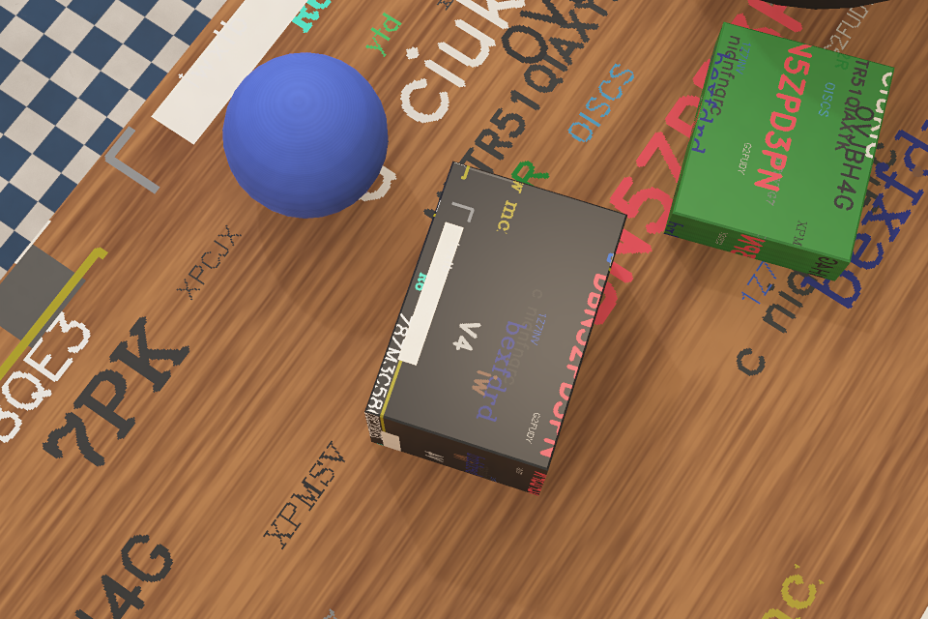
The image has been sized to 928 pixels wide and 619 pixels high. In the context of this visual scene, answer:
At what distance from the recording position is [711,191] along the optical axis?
1.974 ft

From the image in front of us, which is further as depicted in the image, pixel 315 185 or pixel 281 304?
pixel 281 304

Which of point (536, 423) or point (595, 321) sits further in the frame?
point (595, 321)

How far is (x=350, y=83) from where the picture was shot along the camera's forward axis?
57.8cm

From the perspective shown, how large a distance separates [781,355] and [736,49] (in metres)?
0.130

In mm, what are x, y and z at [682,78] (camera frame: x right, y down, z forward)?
(96, -101, 645)

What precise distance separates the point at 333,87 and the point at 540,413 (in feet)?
0.492

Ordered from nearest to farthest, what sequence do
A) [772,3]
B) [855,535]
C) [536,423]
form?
[536,423] → [855,535] → [772,3]

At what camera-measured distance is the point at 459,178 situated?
22.41 inches

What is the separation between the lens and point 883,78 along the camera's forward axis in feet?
2.025

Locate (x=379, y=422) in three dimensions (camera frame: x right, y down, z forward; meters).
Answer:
(-0.032, 0.042, 0.552)

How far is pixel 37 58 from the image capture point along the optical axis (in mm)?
1310

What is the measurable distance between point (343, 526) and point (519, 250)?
0.131m

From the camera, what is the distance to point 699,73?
64.6 centimetres

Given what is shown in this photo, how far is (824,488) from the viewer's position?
594mm

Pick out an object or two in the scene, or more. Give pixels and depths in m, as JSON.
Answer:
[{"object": "ball", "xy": [305, 134], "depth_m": 0.565}]

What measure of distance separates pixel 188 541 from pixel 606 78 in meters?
0.264

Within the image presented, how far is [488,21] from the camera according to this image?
2.137 ft
